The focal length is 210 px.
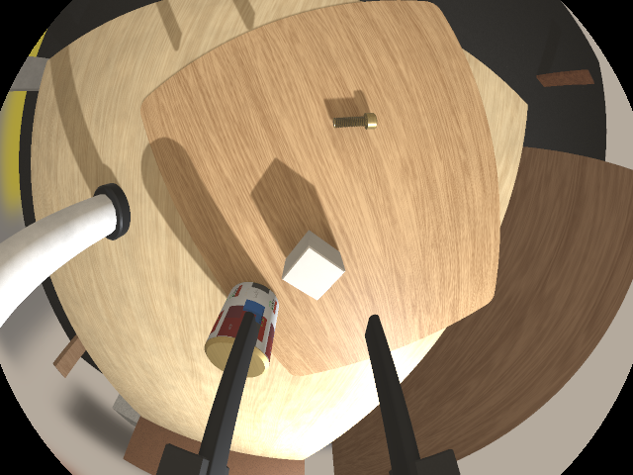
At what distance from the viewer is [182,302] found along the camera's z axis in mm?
294

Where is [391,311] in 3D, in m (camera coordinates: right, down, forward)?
(0.118, 0.116, 0.307)

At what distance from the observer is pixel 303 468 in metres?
0.770

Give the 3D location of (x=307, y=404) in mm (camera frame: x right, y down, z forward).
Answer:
(-24, 428, 428)

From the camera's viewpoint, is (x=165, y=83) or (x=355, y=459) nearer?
(x=165, y=83)

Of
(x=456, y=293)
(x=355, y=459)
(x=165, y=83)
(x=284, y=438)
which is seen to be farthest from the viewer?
(x=355, y=459)

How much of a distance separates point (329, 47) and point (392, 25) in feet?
0.306

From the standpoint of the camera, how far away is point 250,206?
0.240 meters

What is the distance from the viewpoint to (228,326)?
7.60 inches

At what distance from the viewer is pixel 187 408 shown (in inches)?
19.16

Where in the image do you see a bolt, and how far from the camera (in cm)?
(364, 121), 19.5 cm

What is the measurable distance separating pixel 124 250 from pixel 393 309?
1.511 feet

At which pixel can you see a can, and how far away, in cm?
[230,322], 19.9 cm

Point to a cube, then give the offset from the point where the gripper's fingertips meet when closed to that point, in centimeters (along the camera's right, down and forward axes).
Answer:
[313,266], offset (0.0, -3.0, 8.3)

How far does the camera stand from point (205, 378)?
1.262ft

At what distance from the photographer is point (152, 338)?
336 mm

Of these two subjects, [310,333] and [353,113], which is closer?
[353,113]

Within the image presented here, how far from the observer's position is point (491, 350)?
35.9 centimetres

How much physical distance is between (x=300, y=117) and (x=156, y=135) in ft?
0.621

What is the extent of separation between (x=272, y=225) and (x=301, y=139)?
0.345ft
